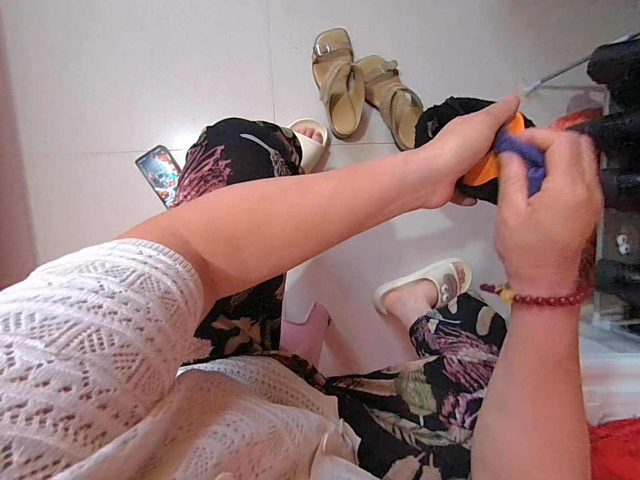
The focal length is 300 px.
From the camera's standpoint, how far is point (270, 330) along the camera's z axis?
38.9 centimetres

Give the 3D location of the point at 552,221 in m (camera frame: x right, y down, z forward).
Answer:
(0.179, -0.014, 0.231)

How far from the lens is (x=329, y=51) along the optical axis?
0.674m

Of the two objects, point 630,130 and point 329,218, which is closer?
point 329,218

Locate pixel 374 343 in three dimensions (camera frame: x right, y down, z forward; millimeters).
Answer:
(143, 271, 787)

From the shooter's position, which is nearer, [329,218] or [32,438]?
[32,438]

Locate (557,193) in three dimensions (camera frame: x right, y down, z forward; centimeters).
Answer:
(17.9, -3.5, 22.7)

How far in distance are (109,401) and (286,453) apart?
0.468 ft

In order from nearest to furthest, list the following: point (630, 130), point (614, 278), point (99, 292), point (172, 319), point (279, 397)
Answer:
point (99, 292) → point (172, 319) → point (279, 397) → point (630, 130) → point (614, 278)

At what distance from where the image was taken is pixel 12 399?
92 millimetres

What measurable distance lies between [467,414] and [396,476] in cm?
10.9

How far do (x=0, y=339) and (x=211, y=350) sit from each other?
0.802 feet

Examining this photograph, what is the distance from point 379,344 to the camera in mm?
783

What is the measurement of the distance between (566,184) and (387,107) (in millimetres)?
513

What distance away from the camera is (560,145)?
0.226 metres

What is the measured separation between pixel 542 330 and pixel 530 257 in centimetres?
6.3

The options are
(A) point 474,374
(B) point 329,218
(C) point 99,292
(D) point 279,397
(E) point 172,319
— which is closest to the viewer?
(C) point 99,292

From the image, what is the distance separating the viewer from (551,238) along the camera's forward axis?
9.22 inches

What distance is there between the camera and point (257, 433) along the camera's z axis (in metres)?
0.186

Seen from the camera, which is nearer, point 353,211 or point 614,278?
point 353,211

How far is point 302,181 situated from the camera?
0.233 m

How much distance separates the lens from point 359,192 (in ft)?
0.776

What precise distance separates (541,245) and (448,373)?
22.8 cm
